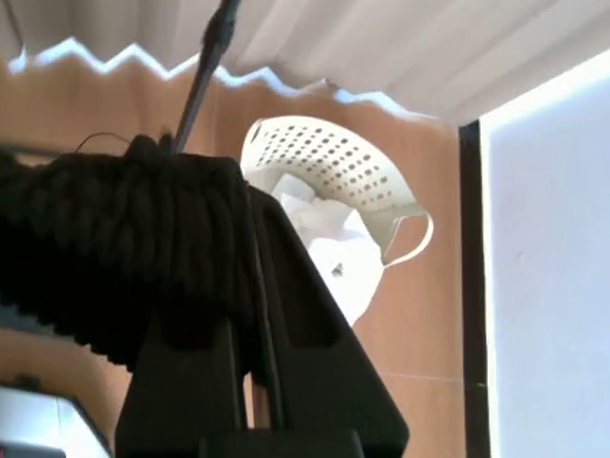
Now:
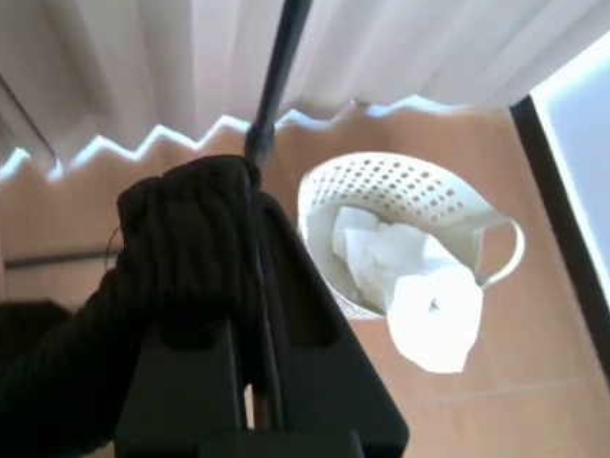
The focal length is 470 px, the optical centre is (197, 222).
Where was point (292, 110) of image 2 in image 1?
[265, 67]
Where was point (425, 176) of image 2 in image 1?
[366, 158]
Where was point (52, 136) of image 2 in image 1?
[25, 25]
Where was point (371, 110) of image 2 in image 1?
[339, 93]
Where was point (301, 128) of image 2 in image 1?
[269, 89]
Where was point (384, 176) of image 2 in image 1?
[331, 150]
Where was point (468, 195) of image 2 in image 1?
[398, 185]
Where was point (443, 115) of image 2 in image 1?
[401, 118]
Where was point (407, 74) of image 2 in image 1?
[379, 65]
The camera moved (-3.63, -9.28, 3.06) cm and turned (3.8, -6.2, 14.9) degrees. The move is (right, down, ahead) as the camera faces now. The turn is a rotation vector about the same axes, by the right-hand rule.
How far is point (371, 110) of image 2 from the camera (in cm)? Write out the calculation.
In image 1: (339, 93)
Lens distortion: small
Corrected for the turn = (339, 93) rotated by (-3.8, 6.2, -14.9) degrees = (358, 83)
Shift in y = 83 - 110 = -27 px
Pixels from centre = 83 - 222 = -139 px
Depth = (focal length · move down - pixels from centre · move ahead) / shift = (470 · (-9.28) - (-139) · 3.06) / (-27) = (-4361.6 - (-425.34)) / (-27) = -3936.26 / (-27) = 145.8 cm
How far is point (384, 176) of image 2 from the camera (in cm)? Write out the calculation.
In image 1: (331, 150)
Lens distortion: small
Corrected for the turn = (331, 150) rotated by (-3.8, 6.2, -14.9) degrees = (366, 140)
Shift in y = 140 - 176 = -36 px
Pixels from centre = 140 - 222 = -82 px
Depth = (focal length · move down - pixels from centre · move ahead) / shift = (470 · (-9.28) - (-82) · 3.06) / (-36) = (-4361.6 - (-250.92)) / (-36) = -4110.68 / (-36) = 114.2 cm
